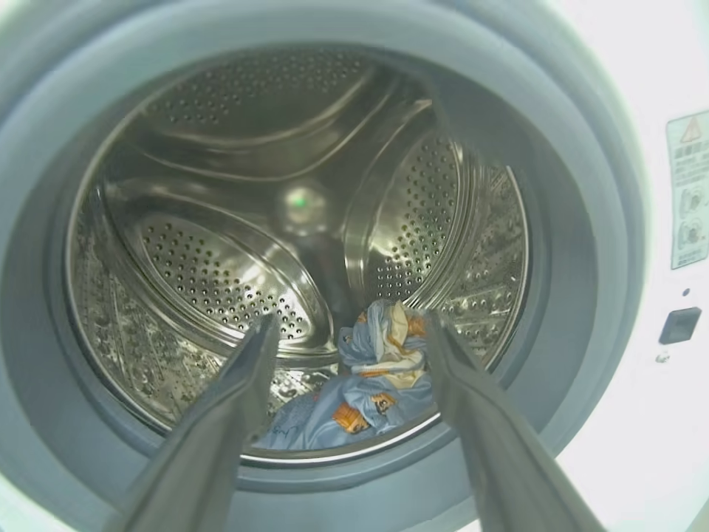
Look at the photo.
please estimate depth for the surface at x=443, y=281
Use inches. Roughly is fine.
=> around 23 inches
Please tell me whether the surface at x=443, y=499 or the surface at x=200, y=284 is farther from the camera.
=> the surface at x=200, y=284
Which has the larger depth value, the surface at x=622, y=487 or the surface at x=70, y=254?
=> the surface at x=622, y=487
For the log: distance between the surface at x=603, y=470 and the surface at x=443, y=281 (inches)? Roughly is fine.
=> around 14 inches
Judging from the image, how far is the surface at x=200, y=284 from the surface at x=443, y=499 (inches)? Roughly is fine.
=> around 16 inches
Would you say the surface at x=597, y=447 lies more than 20 inches from where the camera is? Reply YES or NO.
=> NO
